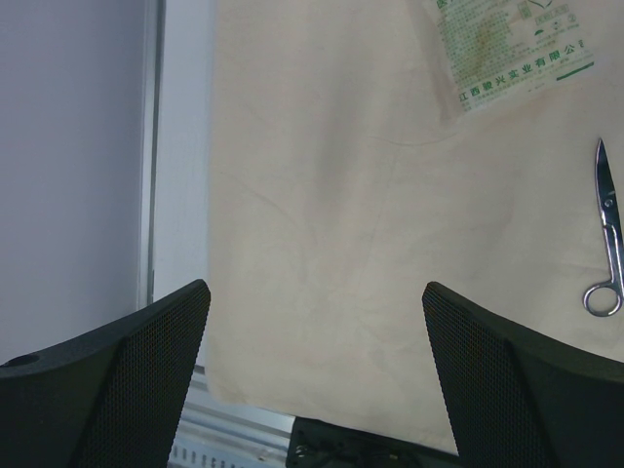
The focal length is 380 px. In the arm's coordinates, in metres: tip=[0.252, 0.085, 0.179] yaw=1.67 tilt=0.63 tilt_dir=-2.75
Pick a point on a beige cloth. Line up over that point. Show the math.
Beige cloth: at (347, 204)
Where the gripper would land: (359, 210)
Gap right in the picture ≈ -0.010 m
Gap up in the picture ≈ 0.005 m
Picture right, in the arm's axes = (cos(yaw), sin(yaw)) = (cos(1.67), sin(1.67)) = (-0.099, 0.995)
Picture up, in the arm's axes = (-sin(yaw), cos(yaw)) = (-0.995, -0.099)
Move = gap right × picture right + gap up × picture up = -0.010 × (-0.099, 0.995) + 0.005 × (-0.995, -0.099) = (-0.004, -0.010) m
Goal = tip + move = (0.252, 0.085) + (-0.004, -0.010) = (0.248, 0.075) m
Length of the move = √((-0.004)² + (-0.010)²) = 0.011 m
Already lined up (within 0.02 m)? 0.011 < 0.02, so yes
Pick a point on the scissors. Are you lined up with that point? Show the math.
Scissors: at (605, 189)
Where the gripper would land: (359, 210)
Gap right in the picture ≈ 0.173 m
Gap up in the picture ≈ 0.024 m
Picture right, in the arm's axes = (cos(yaw), sin(yaw)) = (cos(1.67), sin(1.67)) = (-0.099, 0.995)
Picture up, in the arm's axes = (-sin(yaw), cos(yaw)) = (-0.995, -0.099)
Move = gap right × picture right + gap up × picture up = 0.173 × (-0.099, 0.995) + 0.024 × (-0.995, -0.099) = (-0.041, 0.170) m
Goal = tip + move = (0.252, 0.085) + (-0.041, 0.170) = (0.211, 0.255) m
Length of the move = √((-0.041)² + 0.170²) = 0.175 m
Lined up (within 0.02 m)? 0.175 ≥ 0.02, so no
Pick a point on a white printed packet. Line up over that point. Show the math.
White printed packet: at (492, 51)
Where the gripper would land: (359, 210)
Gap right in the picture ≈ 0.082 m
Gap up in the picture ≈ 0.109 m
Picture right, in the arm's axes = (cos(yaw), sin(yaw)) = (cos(1.67), sin(1.67)) = (-0.099, 0.995)
Picture up, in the arm's axes = (-sin(yaw), cos(yaw)) = (-0.995, -0.099)
Move = gap right × picture right + gap up × picture up = 0.082 × (-0.099, 0.995) + 0.109 × (-0.995, -0.099) = (-0.117, 0.071) m
Goal = tip + move = (0.252, 0.085) + (-0.117, 0.071) = (0.135, 0.156) m
Length of the move = √((-0.117)² + 0.071²) = 0.137 m
Already lined up (within 0.02 m)? 0.137 ≥ 0.02, so no
